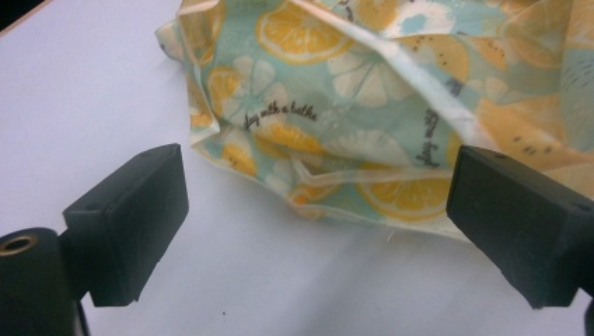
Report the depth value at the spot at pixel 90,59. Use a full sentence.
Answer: In this image, the depth of the spot at pixel 90,59 is roughly 10.3 inches.
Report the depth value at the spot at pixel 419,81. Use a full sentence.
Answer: In this image, the depth of the spot at pixel 419,81 is roughly 4.3 inches.
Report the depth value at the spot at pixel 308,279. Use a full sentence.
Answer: In this image, the depth of the spot at pixel 308,279 is roughly 6.0 inches.
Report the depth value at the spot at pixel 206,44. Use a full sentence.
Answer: In this image, the depth of the spot at pixel 206,44 is roughly 6.3 inches.
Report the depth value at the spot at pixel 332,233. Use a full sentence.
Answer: In this image, the depth of the spot at pixel 332,233 is roughly 6.2 inches.
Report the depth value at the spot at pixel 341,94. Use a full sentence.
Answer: In this image, the depth of the spot at pixel 341,94 is roughly 5.0 inches.
